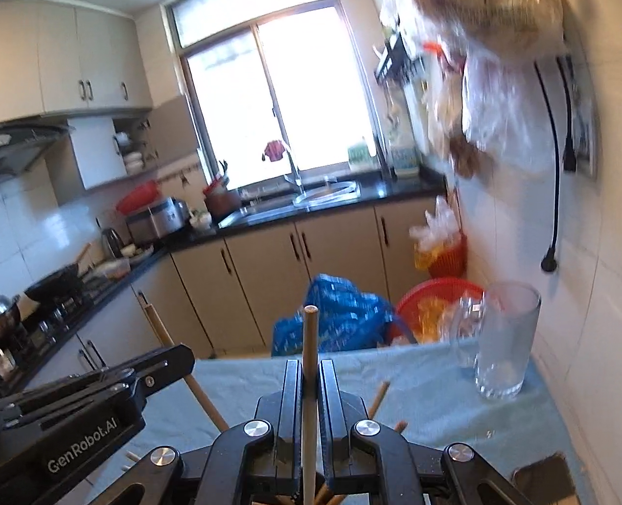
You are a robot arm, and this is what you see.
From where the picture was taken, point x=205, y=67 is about 1.74 m away.
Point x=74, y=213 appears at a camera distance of 1.40 m.
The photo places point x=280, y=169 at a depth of 1.93 m.
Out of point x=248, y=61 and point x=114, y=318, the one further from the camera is point x=248, y=61.
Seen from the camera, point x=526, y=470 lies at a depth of 0.21 m.
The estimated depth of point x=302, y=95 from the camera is 1.73 m.
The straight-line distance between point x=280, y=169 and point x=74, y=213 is 1.36 m.
